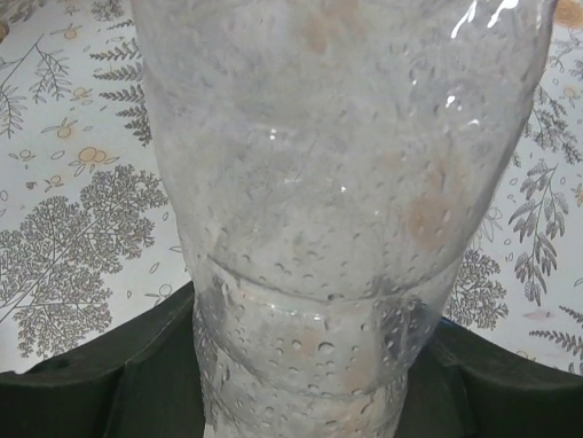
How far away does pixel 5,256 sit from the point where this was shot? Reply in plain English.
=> The distance between the camera and pixel 5,256 comes out to 250 millimeters.
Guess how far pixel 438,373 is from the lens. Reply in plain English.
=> The depth of pixel 438,373 is 79 millimeters.
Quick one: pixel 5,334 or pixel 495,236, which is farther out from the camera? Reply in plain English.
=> Looking at pixel 495,236 and pixel 5,334, the one further back is pixel 495,236.
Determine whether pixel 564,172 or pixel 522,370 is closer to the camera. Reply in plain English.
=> Out of pixel 564,172 and pixel 522,370, closest to the camera is pixel 522,370.
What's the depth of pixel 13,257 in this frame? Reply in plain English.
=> Pixel 13,257 is at a depth of 250 millimeters.
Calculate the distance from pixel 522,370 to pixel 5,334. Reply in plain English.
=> The 3D distance between pixel 522,370 and pixel 5,334 comes to 248 millimeters.
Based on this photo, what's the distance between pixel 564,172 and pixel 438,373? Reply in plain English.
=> The direct distance between pixel 564,172 and pixel 438,373 works out to 289 millimeters.
